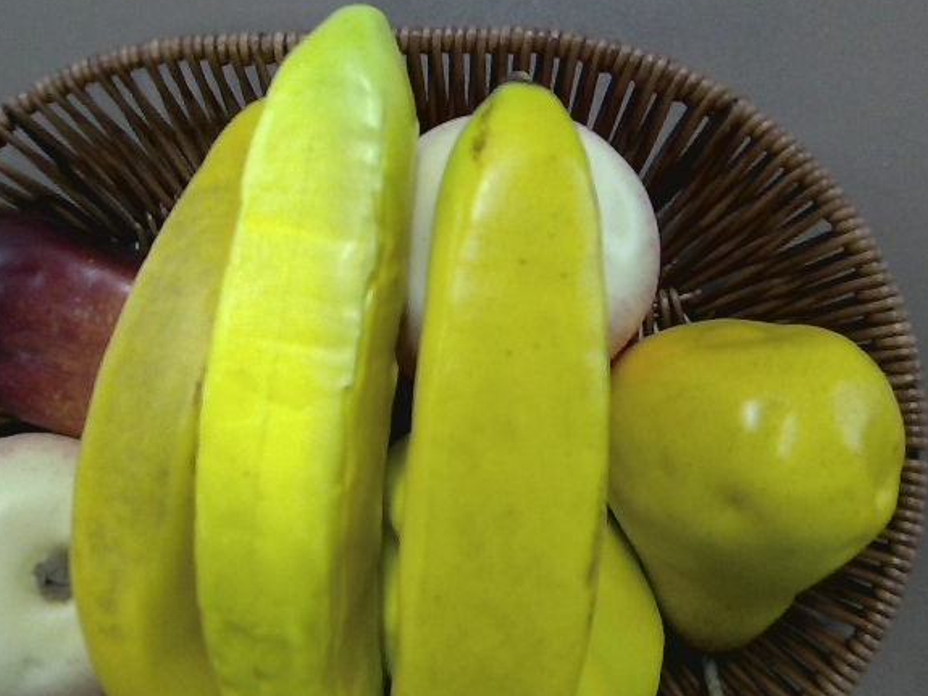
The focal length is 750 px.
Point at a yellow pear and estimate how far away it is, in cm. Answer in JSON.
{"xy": [754, 464], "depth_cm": 16.0}
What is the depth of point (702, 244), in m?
0.23
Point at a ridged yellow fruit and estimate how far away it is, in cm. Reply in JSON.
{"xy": [304, 383], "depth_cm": 14.4}
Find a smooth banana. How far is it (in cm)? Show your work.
Location: (512, 431)
Endpoints: (413, 415), (607, 433)
Size in pixels = √((607 - 413)² + (433 - 415)²) = 195 px
Actual size ≈ 3.6 cm
Distance = focal length · actual size / size in pixels = 750 · 3.6 / 195 = 13.8 cm
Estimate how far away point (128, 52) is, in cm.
21.8
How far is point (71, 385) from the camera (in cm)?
20.5
